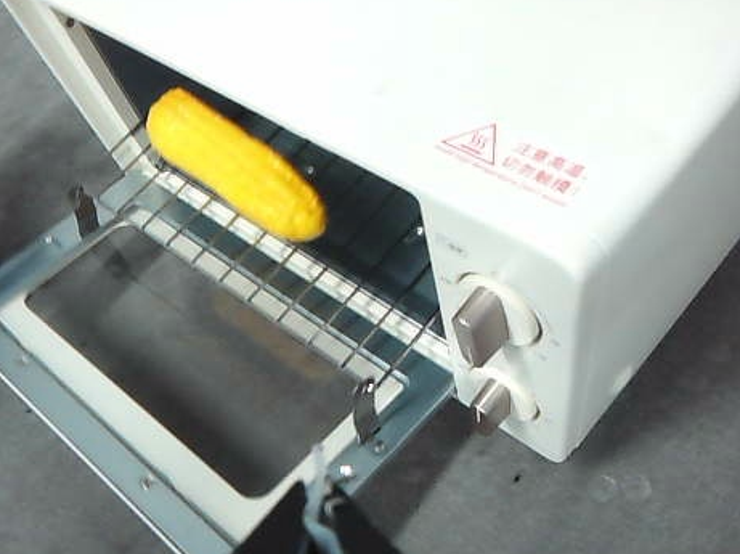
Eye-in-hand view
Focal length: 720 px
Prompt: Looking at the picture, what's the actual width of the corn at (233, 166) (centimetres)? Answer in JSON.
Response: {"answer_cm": 3.7}

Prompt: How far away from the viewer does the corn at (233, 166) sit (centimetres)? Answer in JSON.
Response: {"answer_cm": 37.7}

